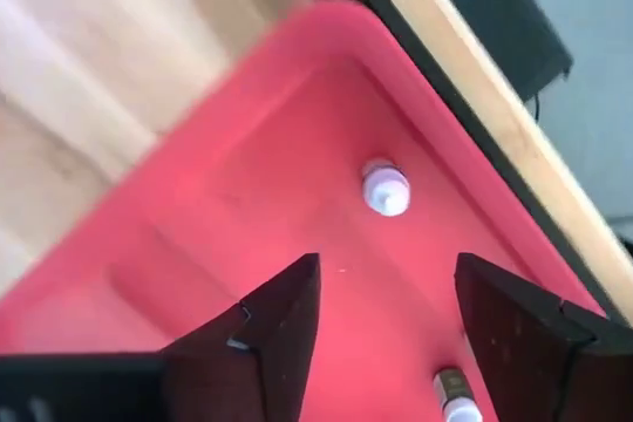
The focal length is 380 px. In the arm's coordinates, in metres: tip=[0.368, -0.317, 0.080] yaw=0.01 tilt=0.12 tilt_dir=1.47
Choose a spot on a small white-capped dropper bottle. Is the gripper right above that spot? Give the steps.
Small white-capped dropper bottle: at (385, 189)
Where the gripper would land: (379, 206)
Offset right in the image: about -0.001 m
Offset up in the image: about 0.017 m
Image right, in the arm's axes = (cos(yaw), sin(yaw)) = (cos(0.01), sin(0.01)) = (1.000, 0.010)
Image up, in the arm's axes = (-sin(yaw), cos(yaw)) = (-0.010, 1.000)
Move = offset right * image right + offset up * image up = -0.001 * (1.000, 0.010) + 0.017 * (-0.010, 1.000) = (-0.001, 0.017) m
Goal = tip + move = (0.368, -0.317) + (-0.001, 0.017) = (0.367, -0.300) m
Length of the move = sqrt((-0.001)^2 + 0.017^2) = 0.017 m
Lined up (within 0.02 m)? 0.017 < 0.02, so yes
